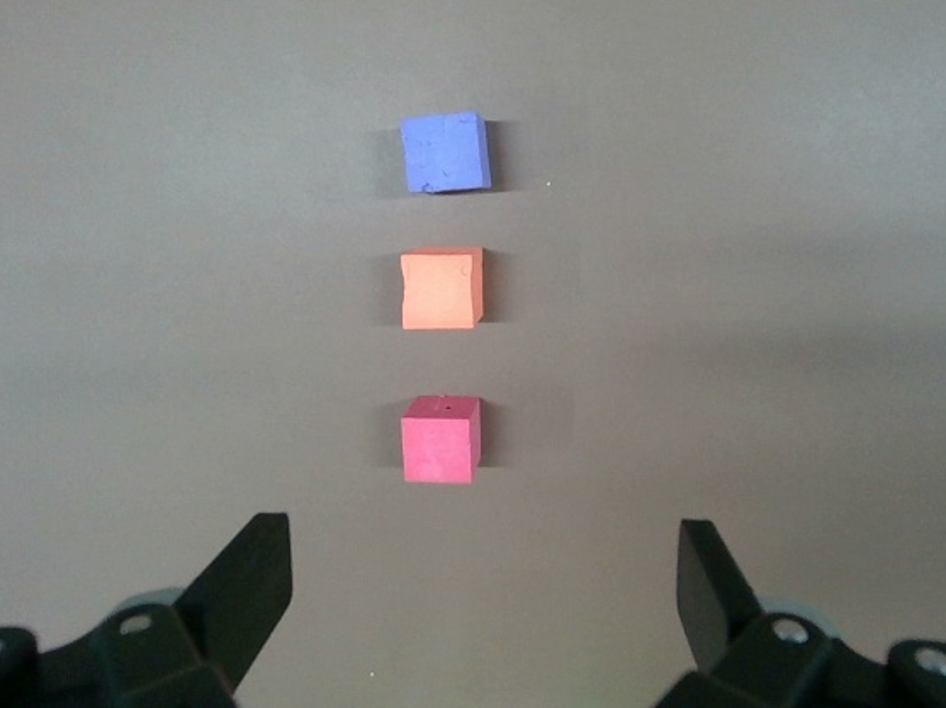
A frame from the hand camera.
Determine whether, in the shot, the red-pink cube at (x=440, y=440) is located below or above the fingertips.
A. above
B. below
A
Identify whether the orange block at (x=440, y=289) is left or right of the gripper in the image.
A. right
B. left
B
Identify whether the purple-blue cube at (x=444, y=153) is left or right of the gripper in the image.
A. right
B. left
B
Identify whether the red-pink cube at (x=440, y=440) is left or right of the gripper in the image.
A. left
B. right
A
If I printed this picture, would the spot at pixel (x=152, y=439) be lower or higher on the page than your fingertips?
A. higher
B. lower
A
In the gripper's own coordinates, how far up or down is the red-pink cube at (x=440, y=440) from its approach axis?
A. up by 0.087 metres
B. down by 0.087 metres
B
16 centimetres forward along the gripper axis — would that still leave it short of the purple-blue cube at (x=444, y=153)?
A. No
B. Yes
B
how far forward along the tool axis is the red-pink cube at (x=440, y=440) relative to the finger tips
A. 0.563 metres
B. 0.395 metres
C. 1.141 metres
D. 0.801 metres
B
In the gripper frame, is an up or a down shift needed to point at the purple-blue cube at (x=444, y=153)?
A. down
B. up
B
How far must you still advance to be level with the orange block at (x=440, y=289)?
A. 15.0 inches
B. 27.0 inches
A
